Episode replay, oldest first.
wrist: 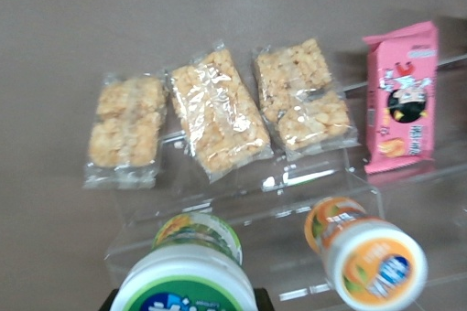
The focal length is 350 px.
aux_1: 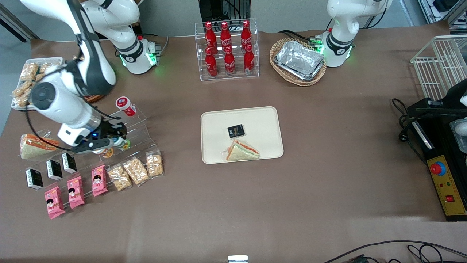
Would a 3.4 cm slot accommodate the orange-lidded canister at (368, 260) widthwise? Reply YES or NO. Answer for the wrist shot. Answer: NO
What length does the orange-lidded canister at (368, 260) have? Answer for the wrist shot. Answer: It's about 9.3 cm long.
